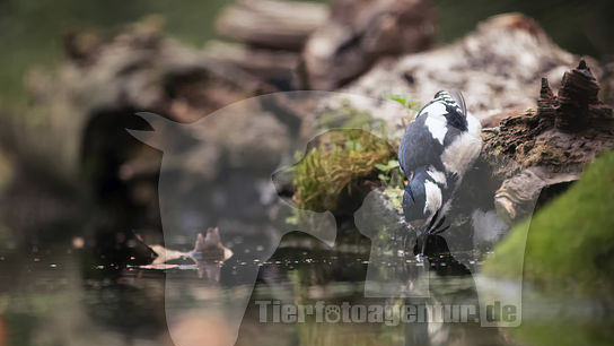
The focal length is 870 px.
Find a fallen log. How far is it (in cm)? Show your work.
Pixel: (554, 141)
Endpoints: (496, 193), (606, 105)
Apparent span = √((606 − 496)² + (193 − 105)²) = 141 px
Actual span ≈ 14.4 cm
Distance from the camera = focal length × actual span / apparent span = 870 × 14.4 / 141 = 88.9 cm
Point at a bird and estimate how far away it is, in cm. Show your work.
Pixel: (437, 159)
Endpoints: (423, 243), (454, 91)
Apparent span = √((454 − 423)² + (243 − 91)²) = 155 px
Actual span ≈ 16.0 cm
Distance from the camera = focal length × actual span / apparent span = 870 × 16.0 / 155 = 89.8 cm
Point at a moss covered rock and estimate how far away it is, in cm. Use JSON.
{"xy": [606, 227], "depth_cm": 75.4}
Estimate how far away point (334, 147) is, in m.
1.102
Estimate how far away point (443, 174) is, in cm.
89.0
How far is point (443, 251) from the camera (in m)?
0.911
